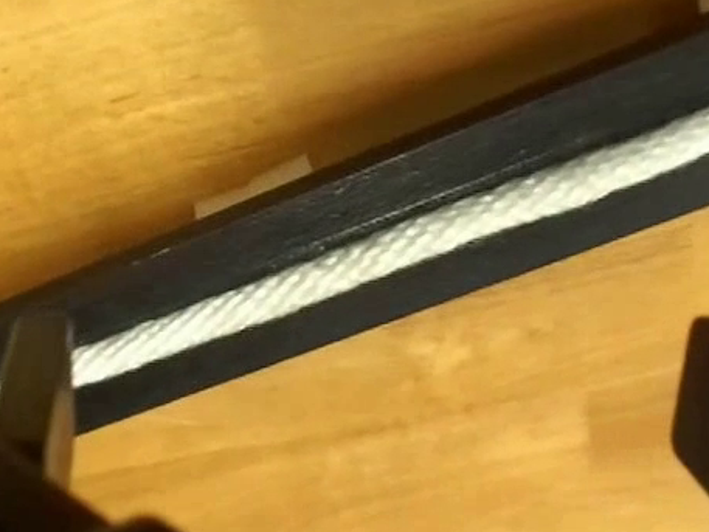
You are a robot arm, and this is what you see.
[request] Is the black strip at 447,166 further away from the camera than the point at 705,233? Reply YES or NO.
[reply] NO
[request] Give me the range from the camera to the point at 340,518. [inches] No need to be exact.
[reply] 23 inches
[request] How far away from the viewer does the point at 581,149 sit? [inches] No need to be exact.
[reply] 17 inches
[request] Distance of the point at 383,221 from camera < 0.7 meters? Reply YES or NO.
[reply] YES
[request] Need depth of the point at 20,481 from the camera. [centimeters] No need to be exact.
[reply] 11 centimeters
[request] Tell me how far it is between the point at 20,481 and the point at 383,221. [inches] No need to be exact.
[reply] 13 inches
